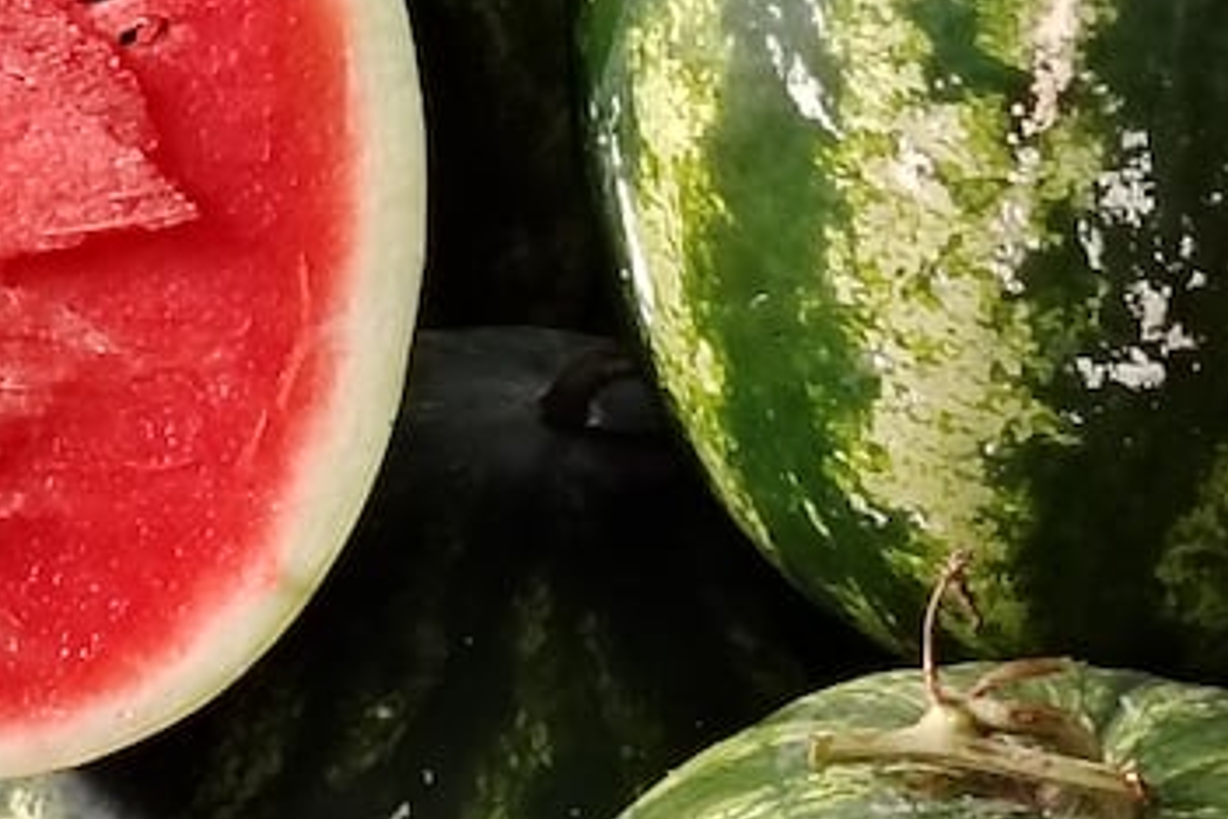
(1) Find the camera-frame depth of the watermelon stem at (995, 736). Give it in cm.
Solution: That's 113.8 cm.
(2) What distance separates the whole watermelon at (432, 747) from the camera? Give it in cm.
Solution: Close to 128.0 cm.
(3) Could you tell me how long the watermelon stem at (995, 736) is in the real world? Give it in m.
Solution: Looks like 0.063 m.
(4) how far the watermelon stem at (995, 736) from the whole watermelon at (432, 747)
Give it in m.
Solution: That's roughly 0.177 m.
